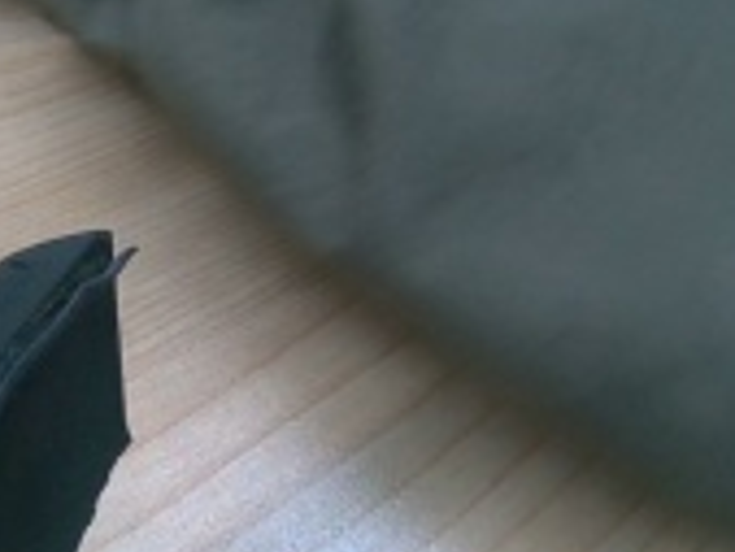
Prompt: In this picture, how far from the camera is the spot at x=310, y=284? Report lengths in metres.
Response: Estimated at 0.169 m.

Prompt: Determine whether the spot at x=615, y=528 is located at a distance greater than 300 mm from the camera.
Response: Nope.

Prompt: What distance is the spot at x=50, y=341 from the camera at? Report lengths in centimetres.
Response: Roughly 7.9 cm.

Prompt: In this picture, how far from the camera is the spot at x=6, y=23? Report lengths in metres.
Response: Its depth is about 0.200 m.

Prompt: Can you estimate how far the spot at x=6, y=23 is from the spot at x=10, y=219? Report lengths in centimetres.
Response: About 5.3 cm.

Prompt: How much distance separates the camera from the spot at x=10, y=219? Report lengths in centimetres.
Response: Around 17.2 cm.

